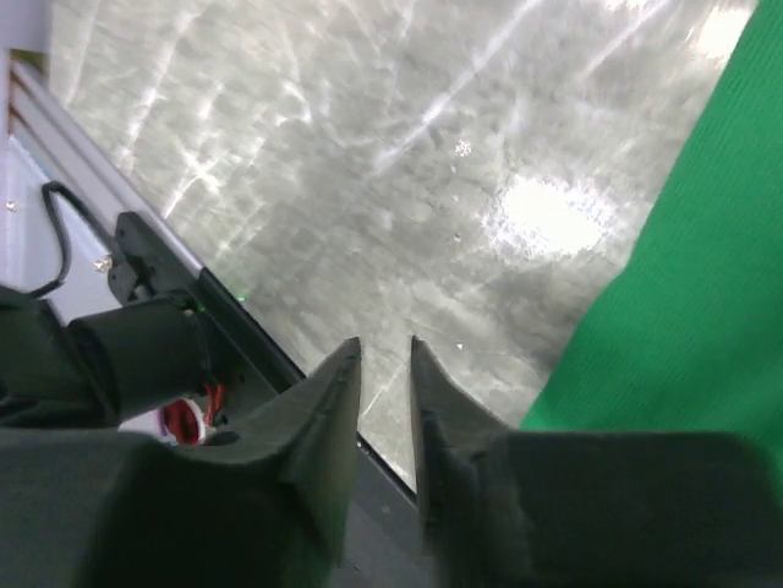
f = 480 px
Give me the fingertip distance to the green cloth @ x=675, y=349.
A: 20.9 inches
B: 6.5 inches
C: 11.7 inches
D: 3.6 inches
D: 3.6 inches

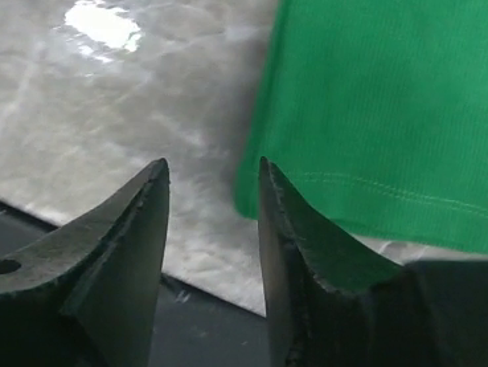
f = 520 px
Give me the fingertip distance to the green cloth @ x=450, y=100.
A: 1.3 inches
B: 2.1 inches
C: 3.5 inches
D: 0.8 inches
C: 3.5 inches

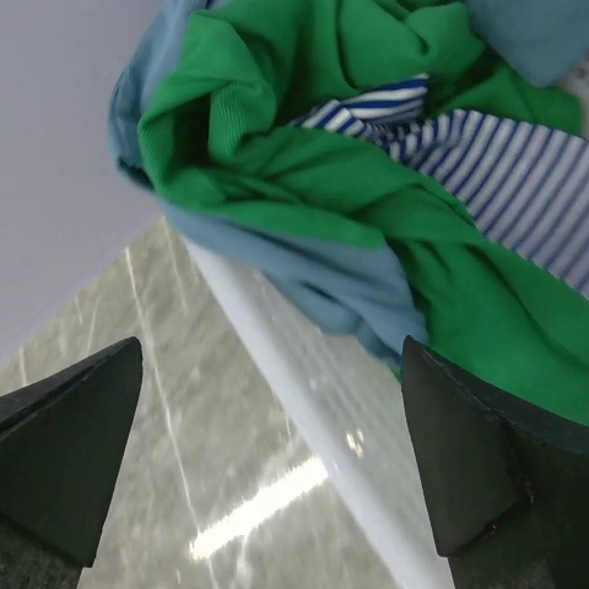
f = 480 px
Give me the fingertip distance to the green cloth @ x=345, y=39.
A: 14.6 inches
B: 10.0 inches
C: 6.9 inches
C: 6.9 inches

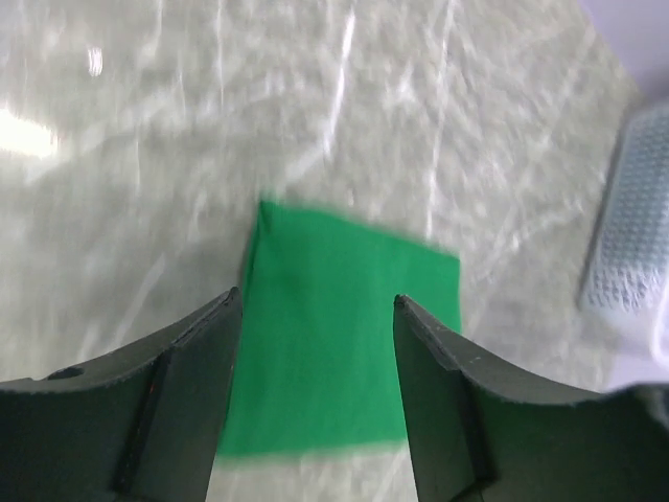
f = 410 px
Give me the fingertip distance to the green cloth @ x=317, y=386.
A: 14.2 inches
B: 7.0 inches
C: 58.8 inches
D: 28.9 inches
B: 7.0 inches

